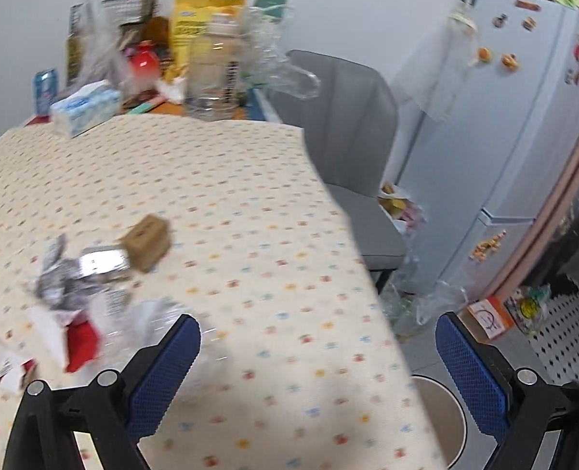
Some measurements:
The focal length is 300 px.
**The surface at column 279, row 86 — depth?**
about 64.7 centimeters

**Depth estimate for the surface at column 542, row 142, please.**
about 68.5 centimeters

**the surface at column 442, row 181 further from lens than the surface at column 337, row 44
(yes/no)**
yes

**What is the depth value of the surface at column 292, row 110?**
about 91.5 centimeters

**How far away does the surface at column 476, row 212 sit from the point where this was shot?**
about 93.5 centimeters

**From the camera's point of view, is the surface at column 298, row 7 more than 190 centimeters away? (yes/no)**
no

